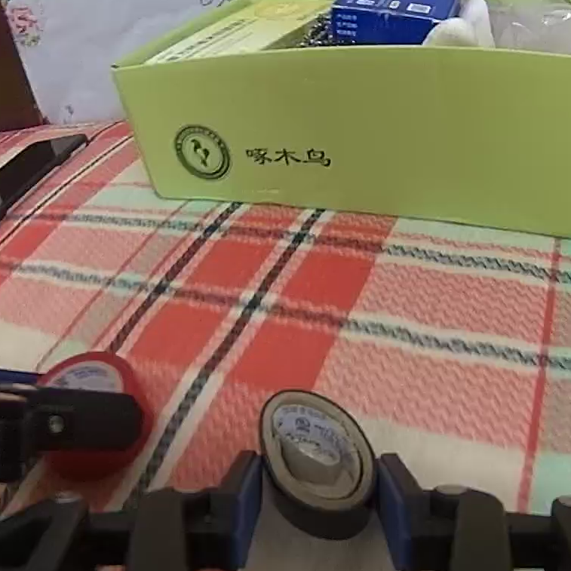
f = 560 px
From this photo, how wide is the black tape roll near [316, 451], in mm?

26

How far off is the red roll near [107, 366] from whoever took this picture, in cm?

19

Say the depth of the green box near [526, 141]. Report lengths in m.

0.22

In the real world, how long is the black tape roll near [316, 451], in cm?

4

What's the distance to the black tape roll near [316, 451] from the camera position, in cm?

14

